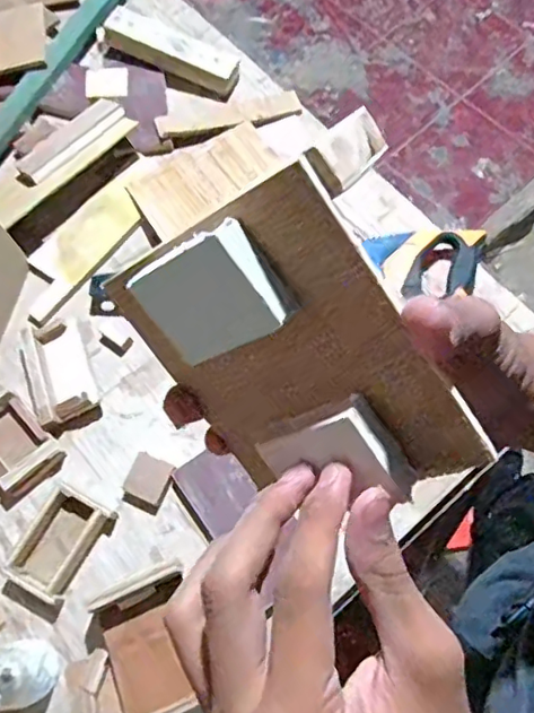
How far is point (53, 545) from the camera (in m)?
0.724
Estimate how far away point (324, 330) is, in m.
0.229
